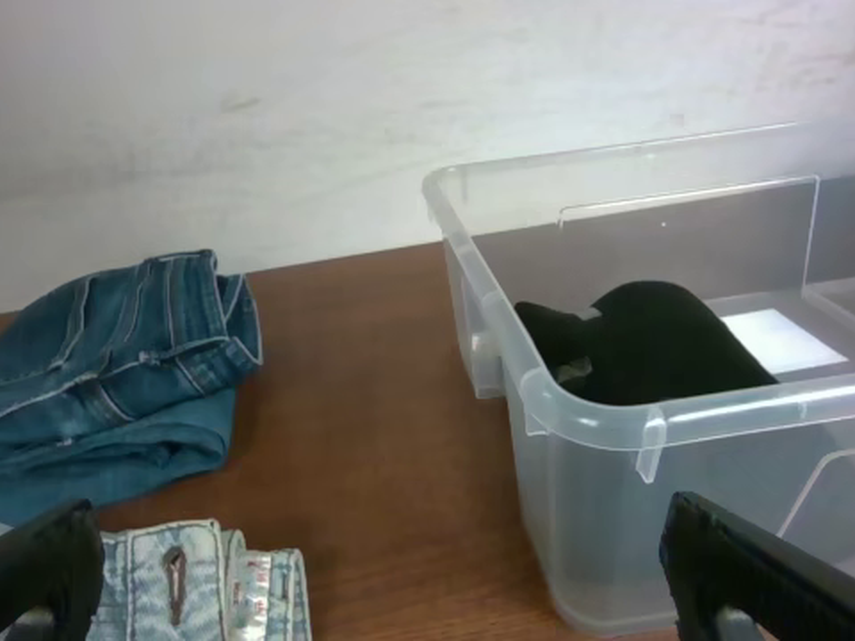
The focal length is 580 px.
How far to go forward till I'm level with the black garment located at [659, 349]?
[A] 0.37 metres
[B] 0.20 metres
B
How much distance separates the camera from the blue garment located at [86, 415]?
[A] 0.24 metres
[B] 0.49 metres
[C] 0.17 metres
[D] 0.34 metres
D
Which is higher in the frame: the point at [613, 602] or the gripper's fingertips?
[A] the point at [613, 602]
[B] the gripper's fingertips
B
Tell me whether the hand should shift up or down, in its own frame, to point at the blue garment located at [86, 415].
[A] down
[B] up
A
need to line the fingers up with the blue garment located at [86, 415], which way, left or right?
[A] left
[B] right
A
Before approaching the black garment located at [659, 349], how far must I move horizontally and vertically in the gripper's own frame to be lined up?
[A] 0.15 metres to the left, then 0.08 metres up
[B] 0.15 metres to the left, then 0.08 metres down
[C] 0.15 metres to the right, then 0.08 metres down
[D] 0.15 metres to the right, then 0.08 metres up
C
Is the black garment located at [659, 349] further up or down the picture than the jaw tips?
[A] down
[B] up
B
